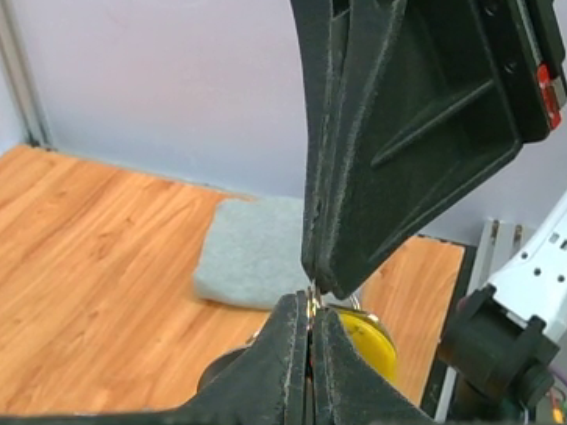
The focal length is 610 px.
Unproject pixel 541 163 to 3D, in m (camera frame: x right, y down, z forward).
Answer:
(0.316, -0.060, 0.736)

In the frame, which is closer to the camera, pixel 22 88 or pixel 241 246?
pixel 241 246

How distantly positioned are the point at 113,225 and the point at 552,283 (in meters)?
0.562

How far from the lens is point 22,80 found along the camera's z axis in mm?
962

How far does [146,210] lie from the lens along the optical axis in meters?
0.841

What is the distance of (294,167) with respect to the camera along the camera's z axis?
0.876m

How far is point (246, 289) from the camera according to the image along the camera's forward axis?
685mm

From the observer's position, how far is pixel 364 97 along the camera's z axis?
0.161 m

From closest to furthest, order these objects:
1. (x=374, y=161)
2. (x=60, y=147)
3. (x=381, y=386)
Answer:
(x=381, y=386), (x=374, y=161), (x=60, y=147)

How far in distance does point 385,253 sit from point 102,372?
0.527 meters

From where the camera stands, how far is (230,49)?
80.7 centimetres

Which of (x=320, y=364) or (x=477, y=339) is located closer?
(x=320, y=364)

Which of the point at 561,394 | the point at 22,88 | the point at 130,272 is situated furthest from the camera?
the point at 22,88

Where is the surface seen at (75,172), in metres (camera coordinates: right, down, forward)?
(-0.306, -0.058, 0.920)

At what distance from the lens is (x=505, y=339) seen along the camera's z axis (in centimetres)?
46.2

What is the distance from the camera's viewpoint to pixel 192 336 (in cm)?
66.0

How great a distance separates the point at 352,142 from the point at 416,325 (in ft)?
1.776

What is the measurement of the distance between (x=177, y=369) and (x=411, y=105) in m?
0.513

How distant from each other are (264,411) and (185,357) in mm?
582

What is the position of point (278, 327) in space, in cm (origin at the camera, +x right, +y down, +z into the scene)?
(-0.1, 2.3, 12.3)

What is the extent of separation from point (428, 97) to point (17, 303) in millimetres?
646

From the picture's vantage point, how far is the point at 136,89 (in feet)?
2.967

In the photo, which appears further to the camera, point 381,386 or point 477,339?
point 477,339
